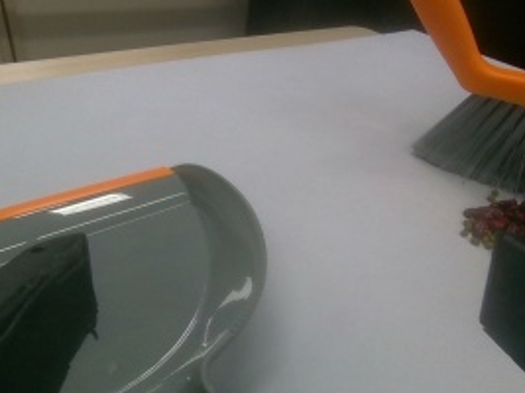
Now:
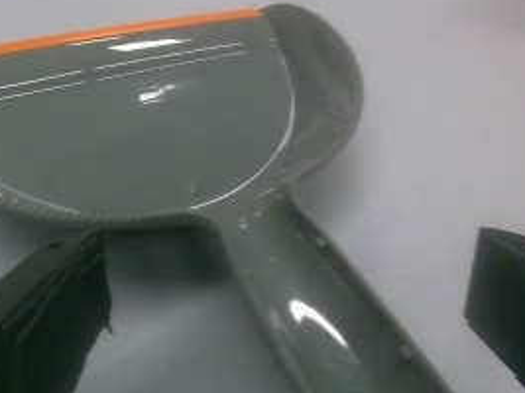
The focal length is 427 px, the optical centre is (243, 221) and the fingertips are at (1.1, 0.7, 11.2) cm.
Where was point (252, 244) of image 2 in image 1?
out of view
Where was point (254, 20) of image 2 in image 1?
[167, 179]
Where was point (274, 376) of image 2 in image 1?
out of view
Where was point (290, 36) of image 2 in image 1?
[200, 190]
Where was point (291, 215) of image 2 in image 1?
out of view
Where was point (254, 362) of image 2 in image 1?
out of view
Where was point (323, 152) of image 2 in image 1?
[233, 322]
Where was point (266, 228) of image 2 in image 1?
out of view
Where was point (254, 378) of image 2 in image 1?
out of view
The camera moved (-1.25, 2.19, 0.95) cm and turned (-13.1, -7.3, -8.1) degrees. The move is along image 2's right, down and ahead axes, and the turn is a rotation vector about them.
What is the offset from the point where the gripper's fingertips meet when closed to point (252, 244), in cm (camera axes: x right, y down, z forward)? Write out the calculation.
Same point in image 1: out of view, so can't triangulate
Depth by eye ~ 11.8 cm
Right of the camera = (x - centre x) * depth / focal length = (252 - 243) * 11.8 / 427 = 0.2 cm
Down from the camera = (y - centre y) * depth / focal length = (244 - 221) * 11.8 / 427 = 0.6 cm
Offset = (right, down, depth) - fingertips = (0.2, 0.6, 11.8) - (1.1, 0.7, 11.2) = (-0.9, -0.1, 0.6) cm
Between the fingers? maybe
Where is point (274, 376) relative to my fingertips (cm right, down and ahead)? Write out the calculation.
Same point in image 1: out of view, so can't triangulate
Depth by eye ~ 12.5 cm
Right of the camera = (x - centre x) * depth / focal length = (274 - 243) * 12.5 / 427 = 0.9 cm
Down from the camera = (y - centre y) * depth / focal length = (376 - 221) * 12.5 / 427 = 4.5 cm
Offset = (right, down, depth) - fingertips = (0.9, 4.5, 12.5) - (1.1, 0.7, 11.2) = (-0.2, 3.8, 1.3) cm
Between the fingers? no
